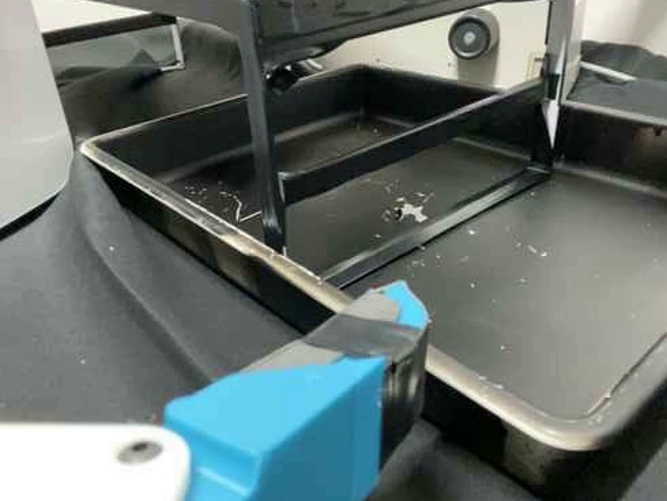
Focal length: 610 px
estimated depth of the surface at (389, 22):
0.280 m
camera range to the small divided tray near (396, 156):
no small divided tray visible
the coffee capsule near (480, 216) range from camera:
not in this picture
